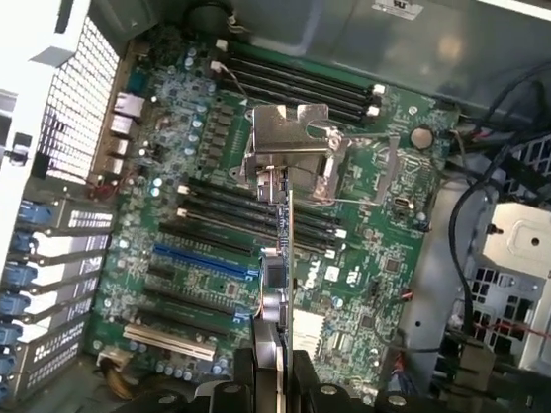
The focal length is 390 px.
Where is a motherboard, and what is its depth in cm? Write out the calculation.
Location: (177, 301)
Opposite edges: (120, 188), (416, 263)
Apparent span = √((416 - 120)² + (263 - 188)²) = 305 px
Actual span ≈ 28.8 cm
Distance = focal length · actual span / apparent span = 390 · 28.8 / 305 = 36.8 cm
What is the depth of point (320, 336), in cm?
36.2
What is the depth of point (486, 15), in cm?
23.1
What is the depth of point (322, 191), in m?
0.36
